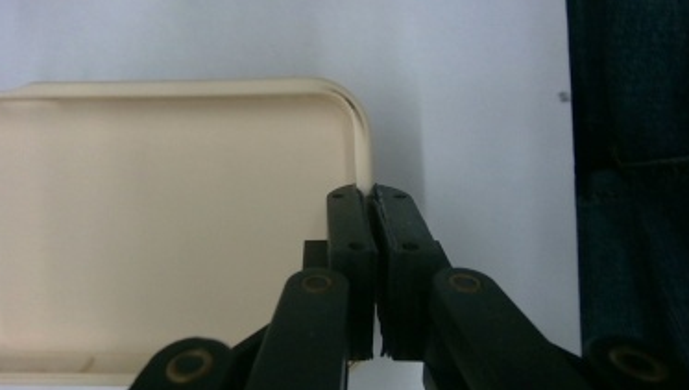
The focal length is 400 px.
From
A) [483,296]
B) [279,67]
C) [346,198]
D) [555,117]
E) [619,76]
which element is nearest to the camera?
[483,296]

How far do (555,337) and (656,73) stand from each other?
114mm

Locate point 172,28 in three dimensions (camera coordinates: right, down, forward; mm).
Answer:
(-68, -66, 155)

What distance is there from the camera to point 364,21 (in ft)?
0.450

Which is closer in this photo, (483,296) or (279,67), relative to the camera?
(483,296)

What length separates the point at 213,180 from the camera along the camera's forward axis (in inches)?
3.94

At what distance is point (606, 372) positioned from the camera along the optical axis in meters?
0.055

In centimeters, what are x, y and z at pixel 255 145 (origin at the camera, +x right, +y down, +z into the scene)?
(-2.2, -1.2, 9.7)

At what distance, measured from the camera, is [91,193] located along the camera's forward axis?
0.106 metres

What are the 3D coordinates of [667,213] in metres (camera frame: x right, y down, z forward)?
(0.130, 0.007, 0.165)

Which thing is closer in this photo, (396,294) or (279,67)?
(396,294)

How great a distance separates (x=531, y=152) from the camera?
0.125 meters

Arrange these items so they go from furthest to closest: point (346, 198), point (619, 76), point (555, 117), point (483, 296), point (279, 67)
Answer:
1. point (619, 76)
2. point (279, 67)
3. point (555, 117)
4. point (346, 198)
5. point (483, 296)

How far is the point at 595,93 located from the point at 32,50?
24.7 cm

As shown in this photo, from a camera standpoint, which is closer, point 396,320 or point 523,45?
point 396,320

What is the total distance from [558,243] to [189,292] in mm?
109

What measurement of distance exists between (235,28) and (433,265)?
0.120 m

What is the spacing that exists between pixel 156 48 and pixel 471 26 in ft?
0.393

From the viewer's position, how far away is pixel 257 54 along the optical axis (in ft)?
0.480

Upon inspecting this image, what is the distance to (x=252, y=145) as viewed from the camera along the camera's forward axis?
3.84 inches

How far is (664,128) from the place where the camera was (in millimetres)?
163

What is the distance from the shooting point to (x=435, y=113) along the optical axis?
0.432 feet

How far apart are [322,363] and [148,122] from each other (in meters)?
0.076
